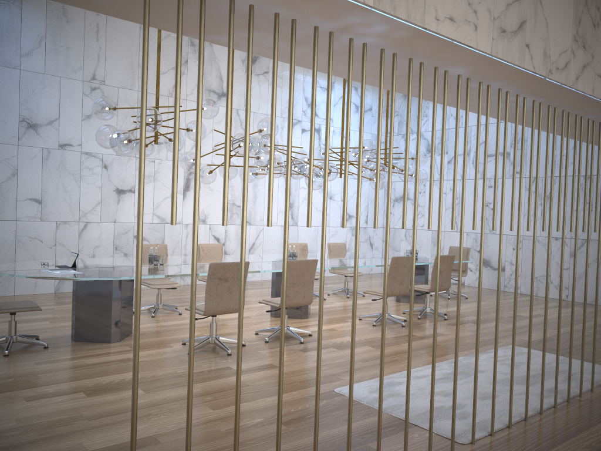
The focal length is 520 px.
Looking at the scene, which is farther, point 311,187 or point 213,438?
point 213,438

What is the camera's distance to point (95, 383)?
177 inches

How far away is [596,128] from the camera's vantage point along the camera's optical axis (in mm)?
5239

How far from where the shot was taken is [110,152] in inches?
377

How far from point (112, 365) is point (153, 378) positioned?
60 centimetres

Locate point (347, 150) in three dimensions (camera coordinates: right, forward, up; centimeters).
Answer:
(25, 271, 39)

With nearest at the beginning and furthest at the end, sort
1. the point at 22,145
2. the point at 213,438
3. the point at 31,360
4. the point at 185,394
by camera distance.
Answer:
1. the point at 213,438
2. the point at 185,394
3. the point at 31,360
4. the point at 22,145

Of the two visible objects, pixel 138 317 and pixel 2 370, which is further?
pixel 2 370

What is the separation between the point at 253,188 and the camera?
11589 millimetres

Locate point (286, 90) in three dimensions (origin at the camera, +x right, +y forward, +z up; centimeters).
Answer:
(-33, 1204, 313)

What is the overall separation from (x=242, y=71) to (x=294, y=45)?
9.25m

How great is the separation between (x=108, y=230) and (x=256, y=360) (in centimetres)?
540

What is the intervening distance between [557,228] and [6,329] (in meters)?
6.16

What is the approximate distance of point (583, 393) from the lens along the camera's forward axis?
15.5ft

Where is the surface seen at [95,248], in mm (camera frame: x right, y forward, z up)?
(-3729, 9488, -412)

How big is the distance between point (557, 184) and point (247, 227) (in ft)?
21.5

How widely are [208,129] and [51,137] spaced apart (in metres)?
3.07

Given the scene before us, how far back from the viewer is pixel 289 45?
9.85ft

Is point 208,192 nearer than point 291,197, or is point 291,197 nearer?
point 208,192

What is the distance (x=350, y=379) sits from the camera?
280cm

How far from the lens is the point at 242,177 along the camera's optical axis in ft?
25.4

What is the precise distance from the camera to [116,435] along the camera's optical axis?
11.5ft

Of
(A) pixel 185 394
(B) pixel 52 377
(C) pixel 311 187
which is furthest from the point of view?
(B) pixel 52 377
